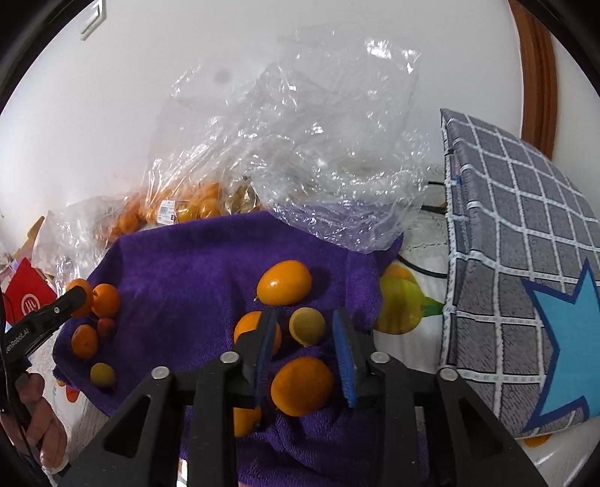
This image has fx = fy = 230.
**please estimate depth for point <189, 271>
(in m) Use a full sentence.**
From the lens, point <189, 271> is about 0.226 m away.

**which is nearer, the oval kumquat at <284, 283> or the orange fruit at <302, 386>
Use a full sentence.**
Of the orange fruit at <302, 386> and the oval kumquat at <284, 283>, the one nearer the lens is the orange fruit.

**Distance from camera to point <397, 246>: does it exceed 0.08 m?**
yes

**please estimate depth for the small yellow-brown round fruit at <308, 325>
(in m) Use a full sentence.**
The depth of the small yellow-brown round fruit at <308, 325> is 0.141 m.

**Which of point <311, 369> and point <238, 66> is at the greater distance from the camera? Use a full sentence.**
Of point <311, 369> and point <238, 66>, the camera is farther from point <238, 66>.

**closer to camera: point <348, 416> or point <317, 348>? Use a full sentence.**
In the depth comparison of point <348, 416> and point <317, 348>, the closer one is point <348, 416>.

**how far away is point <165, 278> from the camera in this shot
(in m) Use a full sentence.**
In camera coordinates, point <165, 278> has a depth of 0.227 m.

